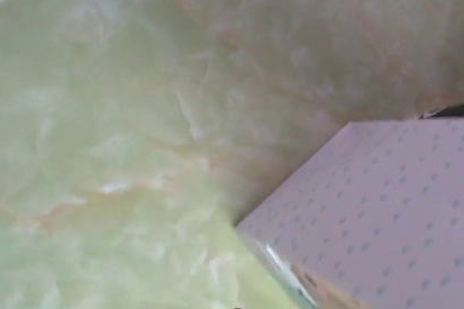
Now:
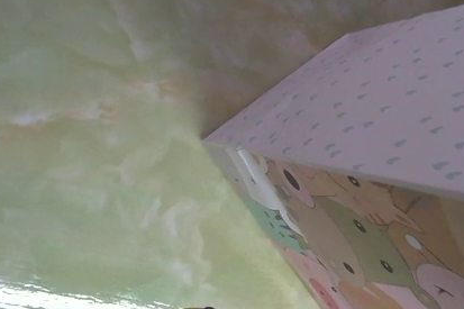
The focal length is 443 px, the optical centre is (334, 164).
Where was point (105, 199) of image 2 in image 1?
[164, 251]
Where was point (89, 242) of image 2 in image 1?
[150, 285]
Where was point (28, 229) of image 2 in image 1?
[105, 275]
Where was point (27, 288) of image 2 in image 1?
out of view
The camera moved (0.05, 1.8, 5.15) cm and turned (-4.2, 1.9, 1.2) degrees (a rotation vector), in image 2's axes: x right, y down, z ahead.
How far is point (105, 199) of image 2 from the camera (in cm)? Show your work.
Match in image 1: (164, 251)
Lens distortion: small
With the camera's turn undone = (164, 251) rotated by (4.2, -1.9, -1.2) degrees = (151, 222)
Shift in x = 151 - 105 = 46 px
Pixels from centre = 151 - 334 = -183 px
Depth = (focal length · move right - pixels from centre · move ahead) / shift = (443 · 0.05 - (-183) · 5.15) / 46 = (22.15 - (-942.45)) / 46 = 964.6 / 46 = 21.0 cm
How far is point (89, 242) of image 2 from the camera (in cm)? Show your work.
Match in image 1: (150, 285)
Lens distortion: small
With the camera's turn undone = (150, 285) rotated by (4.2, -1.9, -1.2) degrees = (138, 256)
Shift in x = 138 - 89 = 49 px
Pixels from centre = 138 - 334 = -196 px
Depth = (focal length · move right - pixels from centre · move ahead) / shift = (443 · 0.05 - (-196) · 5.15) / 49 = (22.15 - (-1009.4)) / 49 = 1031.55 / 49 = 21.1 cm
